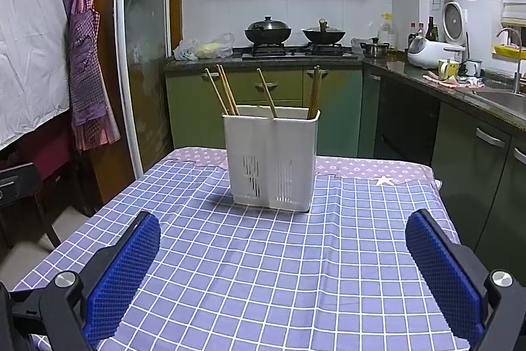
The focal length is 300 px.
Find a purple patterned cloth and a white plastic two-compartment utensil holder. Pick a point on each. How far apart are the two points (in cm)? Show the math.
Purple patterned cloth: pixel (266, 325), depth ≈ 27.5 cm
White plastic two-compartment utensil holder: pixel (269, 152), depth ≈ 45.5 cm
Offset across the image ≈ 17.5 cm
Depth offset = 45.5 − 27.5 = 18.0 cm
Total distance = √(offset across the image² + depth offset²) = √(17.5² + 18.0²) = 25.1 cm
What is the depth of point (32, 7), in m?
0.836
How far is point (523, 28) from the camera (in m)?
1.112
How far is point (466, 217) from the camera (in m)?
0.881
